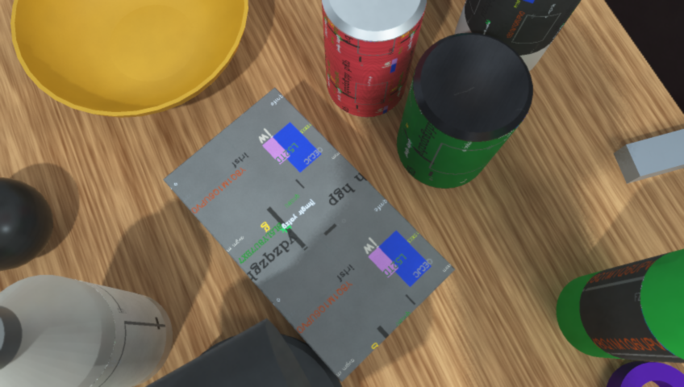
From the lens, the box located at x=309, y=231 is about 35 centimetres away.
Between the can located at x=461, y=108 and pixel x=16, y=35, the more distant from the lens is pixel x=16, y=35.
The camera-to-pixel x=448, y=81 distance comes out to 32 centimetres.
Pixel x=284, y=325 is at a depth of 39 centimetres.
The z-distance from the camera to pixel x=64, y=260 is 40 centimetres.
